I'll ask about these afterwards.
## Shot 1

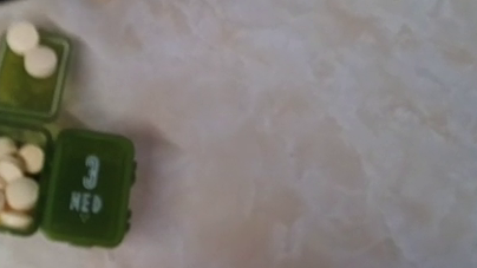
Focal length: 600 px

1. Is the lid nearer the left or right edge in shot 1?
left
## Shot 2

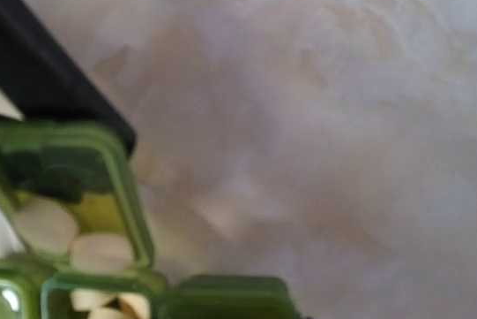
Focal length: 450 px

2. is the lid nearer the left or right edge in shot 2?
left
